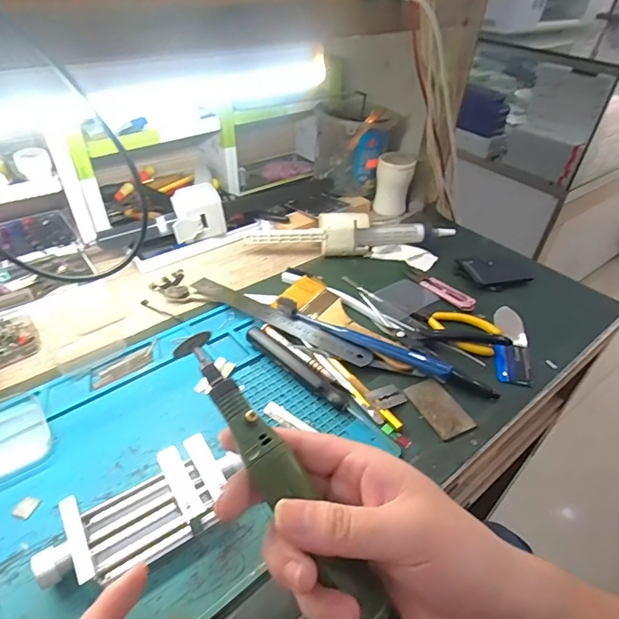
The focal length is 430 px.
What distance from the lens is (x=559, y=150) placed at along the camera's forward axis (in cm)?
103.8

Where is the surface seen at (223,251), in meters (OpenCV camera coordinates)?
(-0.113, -0.076, 0.568)

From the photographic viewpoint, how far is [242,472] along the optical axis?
0.722ft

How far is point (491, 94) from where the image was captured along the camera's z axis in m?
1.114

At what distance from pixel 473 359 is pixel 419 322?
6.9 cm

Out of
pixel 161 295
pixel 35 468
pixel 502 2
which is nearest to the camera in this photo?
pixel 35 468

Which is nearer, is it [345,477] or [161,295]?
[345,477]

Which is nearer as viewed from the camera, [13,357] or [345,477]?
[345,477]

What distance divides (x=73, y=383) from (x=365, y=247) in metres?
0.361

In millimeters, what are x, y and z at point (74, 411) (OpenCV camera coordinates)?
(-197, 86, 363)

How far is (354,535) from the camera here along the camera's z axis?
18.8cm

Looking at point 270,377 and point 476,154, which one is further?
point 476,154

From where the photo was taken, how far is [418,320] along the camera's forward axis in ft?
1.532

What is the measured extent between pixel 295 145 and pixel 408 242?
34.3 centimetres

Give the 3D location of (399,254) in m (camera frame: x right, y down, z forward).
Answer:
(0.117, -0.071, 0.561)

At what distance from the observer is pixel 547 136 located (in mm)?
1080

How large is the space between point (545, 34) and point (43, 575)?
1.667m

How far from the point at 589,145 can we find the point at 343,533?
1129 mm

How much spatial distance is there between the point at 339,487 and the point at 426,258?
1.273 feet

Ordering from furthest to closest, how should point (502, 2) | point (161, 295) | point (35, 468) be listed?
1. point (502, 2)
2. point (161, 295)
3. point (35, 468)

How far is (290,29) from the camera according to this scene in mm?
425

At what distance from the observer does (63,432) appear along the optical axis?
0.347 metres

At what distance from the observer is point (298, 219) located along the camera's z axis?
1.998 feet
